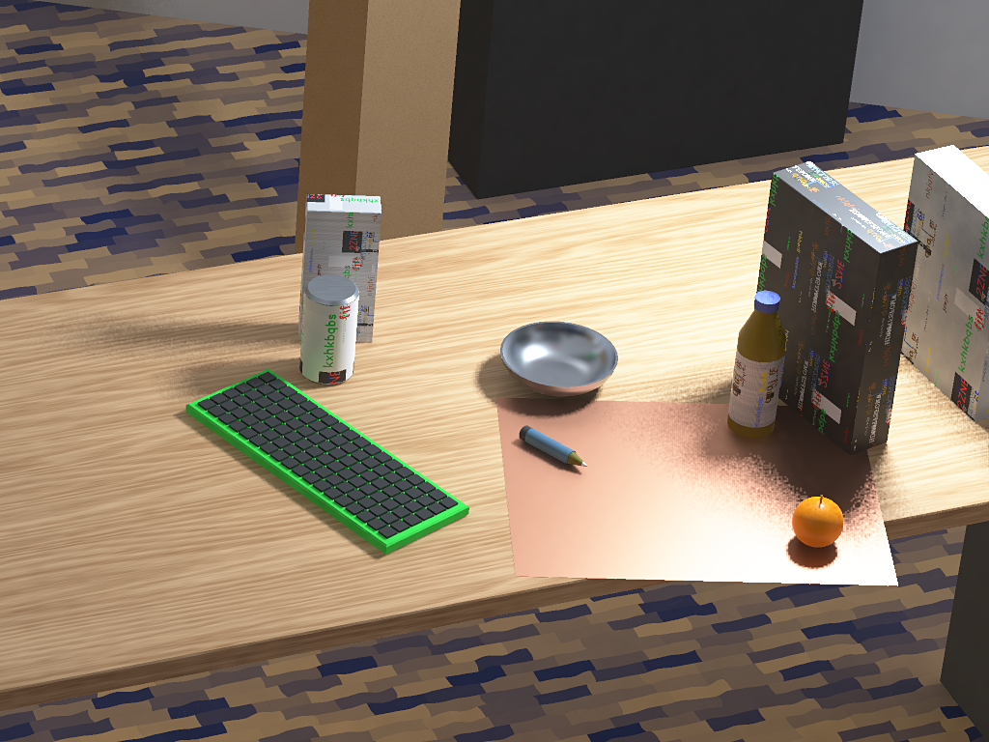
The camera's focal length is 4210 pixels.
[request] is the box at (x=344, y=248) closer than 10 m to the camera
a. No b. Yes
[reply] b.
[request] which is nearer, point (x=659, y=12) or the bowl at (x=558, y=357)
a. point (x=659, y=12) b. the bowl at (x=558, y=357)
[reply] b.
[request] I want to know how far point (x=698, y=737) is from the camera.
a. 1.95 m b. 6.11 m c. 3.45 m
[reply] b.
